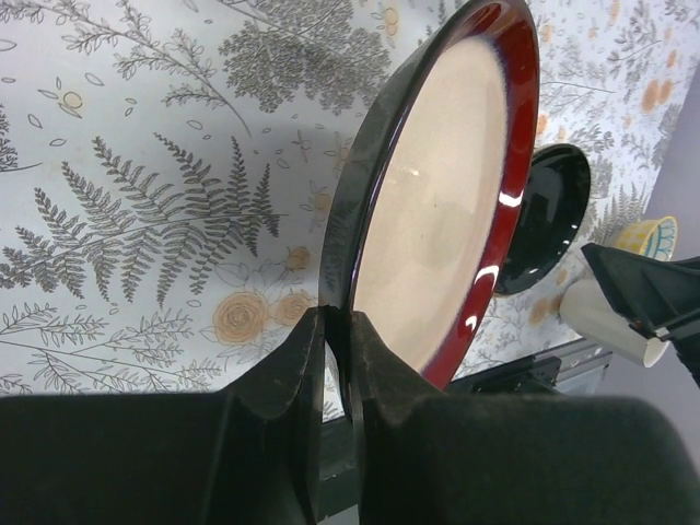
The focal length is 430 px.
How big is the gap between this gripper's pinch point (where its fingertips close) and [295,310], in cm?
17.5

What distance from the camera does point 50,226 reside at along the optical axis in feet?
0.70

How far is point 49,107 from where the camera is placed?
19.9 centimetres

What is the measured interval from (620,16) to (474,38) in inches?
15.55

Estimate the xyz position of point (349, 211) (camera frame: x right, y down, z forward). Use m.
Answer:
(0.002, -0.016, 0.124)

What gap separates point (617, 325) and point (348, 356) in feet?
1.67

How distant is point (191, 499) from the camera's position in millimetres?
31

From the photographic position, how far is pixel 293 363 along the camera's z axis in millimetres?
94

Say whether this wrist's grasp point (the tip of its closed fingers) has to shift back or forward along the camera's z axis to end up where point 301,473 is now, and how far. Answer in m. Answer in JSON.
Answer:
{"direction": "back", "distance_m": 0.078}

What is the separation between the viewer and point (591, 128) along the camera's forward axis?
476 millimetres

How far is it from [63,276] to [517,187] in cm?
26.5

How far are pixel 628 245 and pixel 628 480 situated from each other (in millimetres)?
635

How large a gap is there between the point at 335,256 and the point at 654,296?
376mm

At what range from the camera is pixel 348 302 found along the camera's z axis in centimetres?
12.7

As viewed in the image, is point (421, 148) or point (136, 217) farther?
point (136, 217)

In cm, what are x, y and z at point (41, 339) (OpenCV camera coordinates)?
(-16.2, 3.9, 22.9)

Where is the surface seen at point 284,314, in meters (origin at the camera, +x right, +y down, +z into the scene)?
(-0.042, 0.035, 0.317)

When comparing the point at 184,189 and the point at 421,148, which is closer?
the point at 421,148

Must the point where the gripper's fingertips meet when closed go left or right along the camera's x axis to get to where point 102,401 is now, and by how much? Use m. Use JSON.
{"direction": "left", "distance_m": 0.018}

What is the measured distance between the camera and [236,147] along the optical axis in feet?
0.84

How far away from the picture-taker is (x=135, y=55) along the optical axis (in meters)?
0.21

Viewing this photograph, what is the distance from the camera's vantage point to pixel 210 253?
268 mm

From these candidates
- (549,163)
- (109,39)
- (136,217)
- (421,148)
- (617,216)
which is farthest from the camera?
(617,216)

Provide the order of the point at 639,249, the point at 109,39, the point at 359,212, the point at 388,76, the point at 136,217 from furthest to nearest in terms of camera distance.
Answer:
the point at 639,249, the point at 388,76, the point at 136,217, the point at 109,39, the point at 359,212

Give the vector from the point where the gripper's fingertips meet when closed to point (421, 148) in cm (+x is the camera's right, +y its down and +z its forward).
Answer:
(3.4, -6.7, 2.8)

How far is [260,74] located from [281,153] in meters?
0.05

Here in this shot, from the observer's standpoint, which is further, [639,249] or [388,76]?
[639,249]
